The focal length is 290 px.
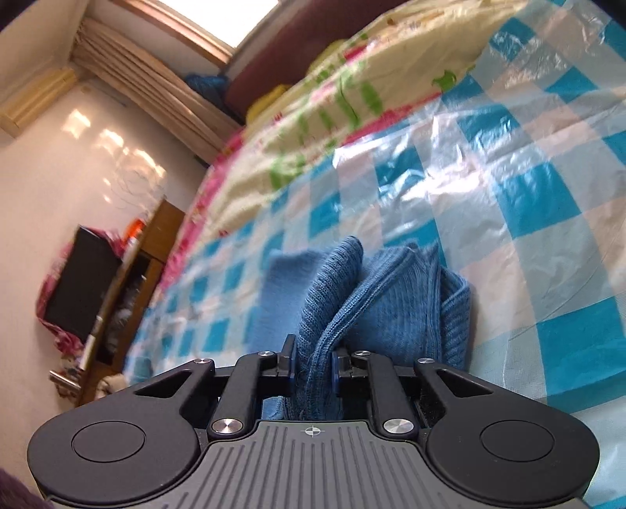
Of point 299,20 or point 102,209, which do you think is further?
point 102,209

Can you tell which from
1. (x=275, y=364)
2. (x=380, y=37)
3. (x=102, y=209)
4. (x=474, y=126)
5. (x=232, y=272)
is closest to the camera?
(x=275, y=364)

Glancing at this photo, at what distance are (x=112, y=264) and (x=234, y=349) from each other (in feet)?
5.234

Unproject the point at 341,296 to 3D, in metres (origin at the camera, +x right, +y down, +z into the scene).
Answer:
(0.012, 0.012, 0.129)

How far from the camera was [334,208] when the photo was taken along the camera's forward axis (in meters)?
0.346

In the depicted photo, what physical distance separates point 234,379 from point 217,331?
38.1 centimetres

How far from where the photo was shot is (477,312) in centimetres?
15.9

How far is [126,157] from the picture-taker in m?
1.847

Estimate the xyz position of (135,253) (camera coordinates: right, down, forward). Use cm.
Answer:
(-93.2, -8.9, 131.6)

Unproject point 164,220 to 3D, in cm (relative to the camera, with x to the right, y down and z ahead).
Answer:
(-84.6, -28.0, 147.8)

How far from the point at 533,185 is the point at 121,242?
1.884 meters

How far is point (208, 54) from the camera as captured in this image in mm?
1710

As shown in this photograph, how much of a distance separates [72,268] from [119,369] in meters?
0.746

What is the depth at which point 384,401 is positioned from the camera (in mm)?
68

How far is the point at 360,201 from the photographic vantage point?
313 mm

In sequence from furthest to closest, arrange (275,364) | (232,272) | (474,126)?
(232,272)
(474,126)
(275,364)

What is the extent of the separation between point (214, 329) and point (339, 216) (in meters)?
0.269

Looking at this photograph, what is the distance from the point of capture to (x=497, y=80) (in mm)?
228

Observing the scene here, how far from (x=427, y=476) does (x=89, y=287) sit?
1.892 m

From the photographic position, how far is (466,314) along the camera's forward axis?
0.146m

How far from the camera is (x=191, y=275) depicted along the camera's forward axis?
24.07 inches

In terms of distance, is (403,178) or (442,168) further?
(403,178)

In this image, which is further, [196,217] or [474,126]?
[196,217]
